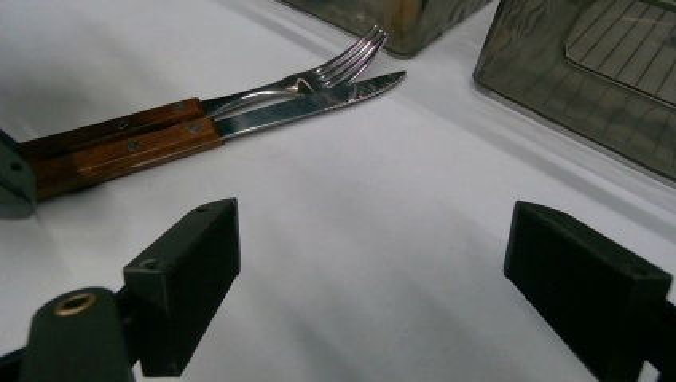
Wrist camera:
Do you think the point at <625, 54> or the point at <255, 354> is closer to the camera?
point at <255, 354>

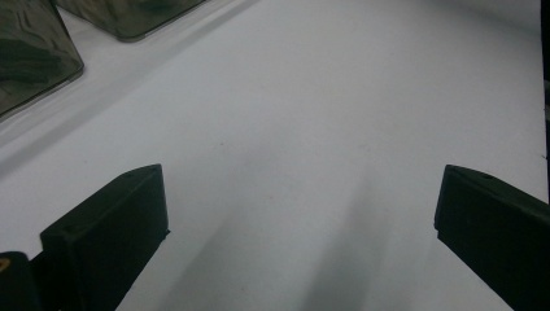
Do you think the point at <514, 277> or the point at <401, 145> is closer to the camera?
point at <514, 277>

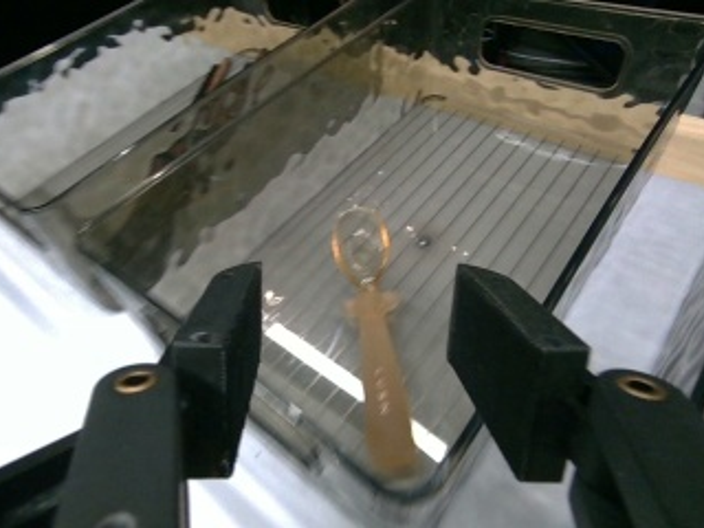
Do you think the point at <326, 205> or the point at <628, 306> is closer to the camera?
point at <628, 306>

